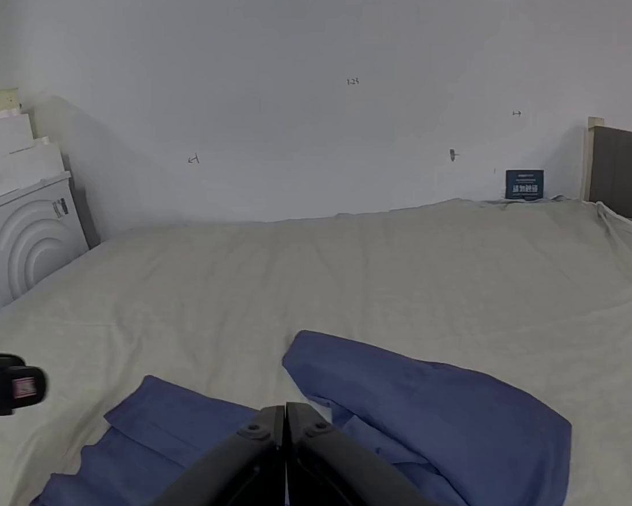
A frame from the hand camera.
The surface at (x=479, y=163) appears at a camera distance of 1100 millimetres.
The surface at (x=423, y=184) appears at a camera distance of 1154 millimetres.
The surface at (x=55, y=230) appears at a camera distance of 1069 millimetres.
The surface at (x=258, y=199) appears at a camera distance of 1236 millimetres.
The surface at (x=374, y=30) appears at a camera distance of 956 millimetres.
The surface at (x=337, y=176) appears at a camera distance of 1173 millimetres.
